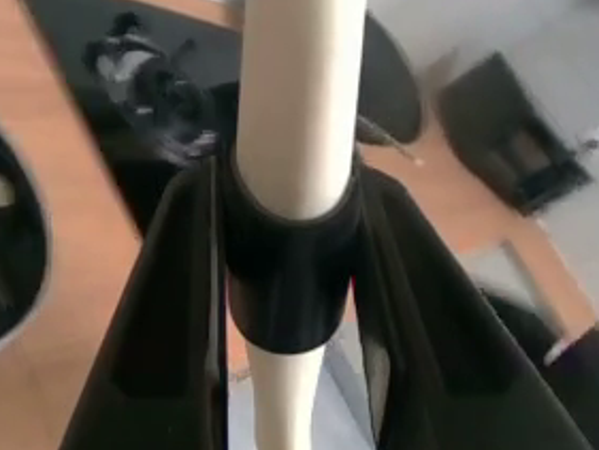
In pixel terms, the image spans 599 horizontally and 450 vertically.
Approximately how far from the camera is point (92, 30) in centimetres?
79.9

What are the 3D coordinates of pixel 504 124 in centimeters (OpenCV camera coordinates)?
(42.3, -21.3, 151.5)

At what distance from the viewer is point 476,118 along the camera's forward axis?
1.539 m

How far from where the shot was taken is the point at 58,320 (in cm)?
53.7

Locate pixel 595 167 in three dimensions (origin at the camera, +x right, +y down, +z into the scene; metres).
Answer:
(0.678, -0.135, 1.684)

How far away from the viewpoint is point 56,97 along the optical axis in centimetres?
68.8

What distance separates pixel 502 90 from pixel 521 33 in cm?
29.9

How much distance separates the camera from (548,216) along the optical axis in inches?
67.53

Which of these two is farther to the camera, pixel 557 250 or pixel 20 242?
pixel 557 250

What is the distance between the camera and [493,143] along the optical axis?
1.520m

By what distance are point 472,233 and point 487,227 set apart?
0.317 ft

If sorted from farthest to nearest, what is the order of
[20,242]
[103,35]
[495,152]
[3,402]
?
[495,152], [103,35], [3,402], [20,242]

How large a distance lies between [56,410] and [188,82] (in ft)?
1.669

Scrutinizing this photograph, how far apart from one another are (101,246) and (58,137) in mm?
120

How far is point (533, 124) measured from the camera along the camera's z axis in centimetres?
150.1

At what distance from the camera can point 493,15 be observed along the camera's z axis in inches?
62.55

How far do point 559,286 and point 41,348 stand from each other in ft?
4.269

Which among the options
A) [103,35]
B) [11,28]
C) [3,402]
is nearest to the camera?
[3,402]

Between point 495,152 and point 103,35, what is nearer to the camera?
point 103,35

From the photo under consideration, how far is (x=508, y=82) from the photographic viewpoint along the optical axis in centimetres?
152.9

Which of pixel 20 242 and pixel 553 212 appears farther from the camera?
pixel 553 212

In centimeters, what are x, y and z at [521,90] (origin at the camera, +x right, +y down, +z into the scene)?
(45.7, -28.4, 151.1)

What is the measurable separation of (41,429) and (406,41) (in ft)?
4.026
